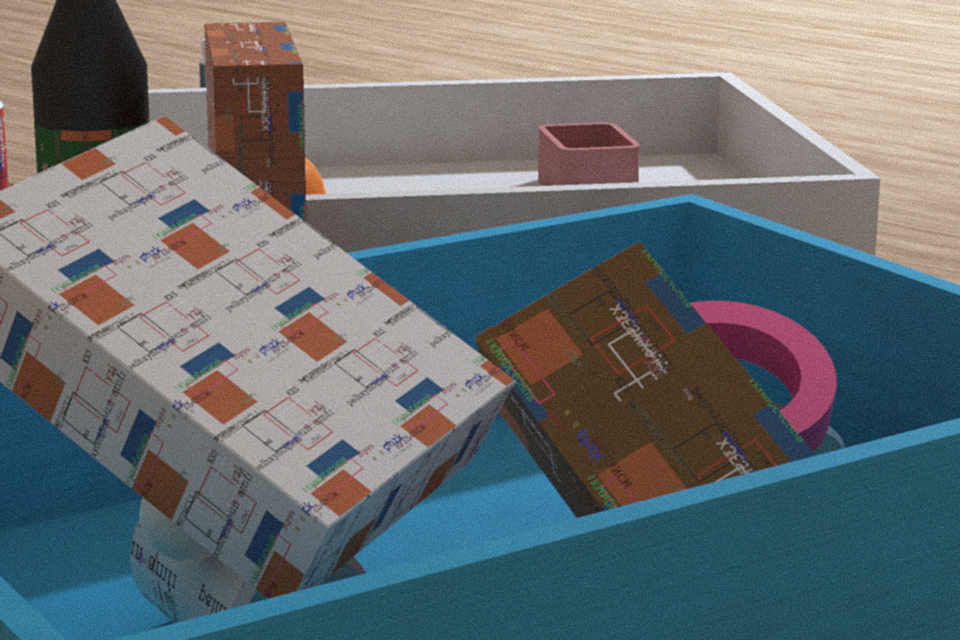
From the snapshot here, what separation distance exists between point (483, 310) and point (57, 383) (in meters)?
0.408

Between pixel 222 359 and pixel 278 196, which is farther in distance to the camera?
pixel 278 196

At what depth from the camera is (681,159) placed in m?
1.960

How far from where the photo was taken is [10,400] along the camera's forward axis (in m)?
1.134

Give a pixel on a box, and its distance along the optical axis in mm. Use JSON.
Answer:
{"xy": [230, 357], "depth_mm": 935}

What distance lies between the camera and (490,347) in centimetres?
102.9

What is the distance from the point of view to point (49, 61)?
1.397 meters

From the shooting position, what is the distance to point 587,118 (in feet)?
6.407

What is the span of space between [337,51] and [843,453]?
1.591 metres

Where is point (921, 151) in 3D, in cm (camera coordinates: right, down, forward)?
(41.1, -15.7, 200.8)

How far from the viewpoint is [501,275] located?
1.291m

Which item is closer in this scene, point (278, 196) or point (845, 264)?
point (845, 264)

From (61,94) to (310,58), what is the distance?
1038 millimetres

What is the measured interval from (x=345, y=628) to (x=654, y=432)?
236 mm

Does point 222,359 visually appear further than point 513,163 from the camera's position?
No

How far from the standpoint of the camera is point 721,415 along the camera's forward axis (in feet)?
3.262

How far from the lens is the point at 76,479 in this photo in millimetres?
1168

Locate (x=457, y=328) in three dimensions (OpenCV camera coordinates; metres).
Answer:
(-0.013, 0.005, 1.283)
